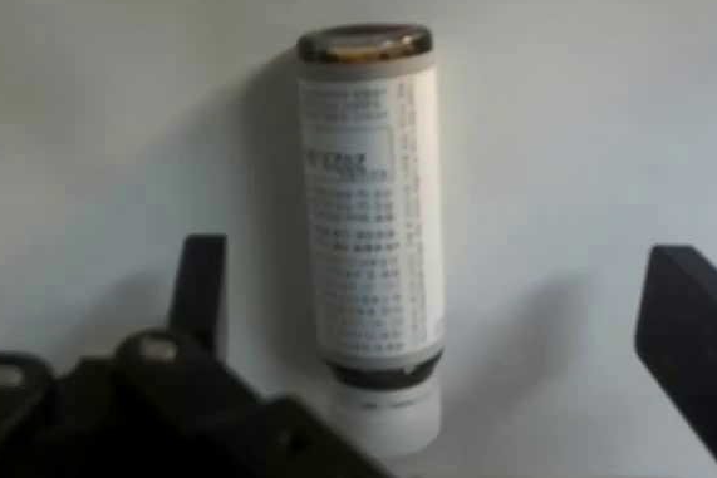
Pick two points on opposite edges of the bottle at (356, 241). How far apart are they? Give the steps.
Real size ≈ 2.3 cm
Edges: (308, 244), (443, 238)
Apparent size = √((443 − 308)² + (244 − 238)²) = 135 px
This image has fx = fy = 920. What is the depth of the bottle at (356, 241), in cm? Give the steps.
Distance = focal length × real size / apparent size = 920 × 2.3 / 135 = 15.7 cm
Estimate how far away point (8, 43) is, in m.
0.17
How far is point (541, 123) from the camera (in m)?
0.17
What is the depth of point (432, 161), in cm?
15.4
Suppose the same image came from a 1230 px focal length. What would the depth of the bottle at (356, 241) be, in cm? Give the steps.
Distance = focal length × real size / apparent size = 1230 × 2.3 / 135 = 21.0 cm
